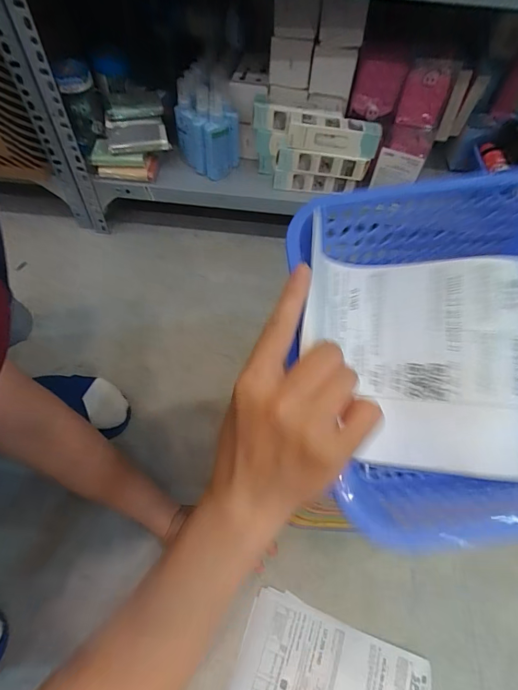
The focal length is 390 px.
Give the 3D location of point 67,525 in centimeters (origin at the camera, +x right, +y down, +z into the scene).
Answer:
(-25.2, 23.8, 51.1)

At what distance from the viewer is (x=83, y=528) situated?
1.677ft

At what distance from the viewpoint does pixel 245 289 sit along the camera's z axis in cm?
76.5

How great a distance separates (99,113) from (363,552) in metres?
0.809

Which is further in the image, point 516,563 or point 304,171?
point 304,171

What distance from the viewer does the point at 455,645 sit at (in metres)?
0.466

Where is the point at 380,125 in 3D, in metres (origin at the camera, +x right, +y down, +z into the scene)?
(0.198, -0.358, 0.631)

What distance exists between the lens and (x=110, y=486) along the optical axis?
16.04 inches

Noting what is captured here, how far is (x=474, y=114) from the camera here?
0.711 m

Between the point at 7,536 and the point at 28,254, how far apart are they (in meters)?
0.500

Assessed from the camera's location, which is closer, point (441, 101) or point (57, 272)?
point (441, 101)

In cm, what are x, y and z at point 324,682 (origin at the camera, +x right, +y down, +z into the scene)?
(7.3, 38.2, 43.8)

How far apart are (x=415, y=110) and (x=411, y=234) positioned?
0.471m

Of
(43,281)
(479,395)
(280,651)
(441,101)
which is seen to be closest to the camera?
(479,395)

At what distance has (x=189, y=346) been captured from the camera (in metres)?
0.663

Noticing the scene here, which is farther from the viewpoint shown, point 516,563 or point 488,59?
point 488,59

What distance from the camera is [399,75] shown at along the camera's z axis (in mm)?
596

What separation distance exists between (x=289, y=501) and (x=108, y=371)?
509 mm

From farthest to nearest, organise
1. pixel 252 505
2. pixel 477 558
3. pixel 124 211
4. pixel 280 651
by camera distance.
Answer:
pixel 124 211, pixel 477 558, pixel 280 651, pixel 252 505

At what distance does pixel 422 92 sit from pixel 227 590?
2.391 ft

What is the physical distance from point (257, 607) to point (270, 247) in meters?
0.637

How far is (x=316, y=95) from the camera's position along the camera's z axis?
0.630 meters

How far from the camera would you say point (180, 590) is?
20.8cm
